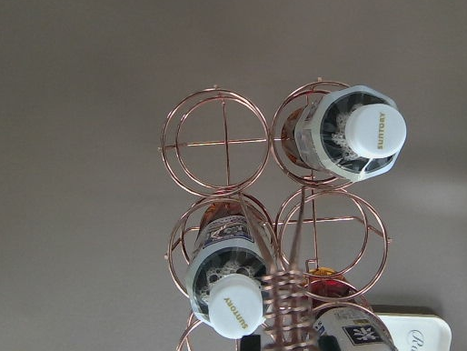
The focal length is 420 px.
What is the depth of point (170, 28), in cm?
52.0
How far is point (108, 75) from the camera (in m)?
0.516
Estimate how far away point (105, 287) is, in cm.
55.1
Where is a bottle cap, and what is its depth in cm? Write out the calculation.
Pixel: (374, 125)
Edge pixels: (345, 130), (405, 130)
Size in the image = 405 - 345 = 60 px
True size ~ 3.6 cm
Distance = focal length * true size / size in the image = 420 * 3.6 / 60 = 25.2 cm
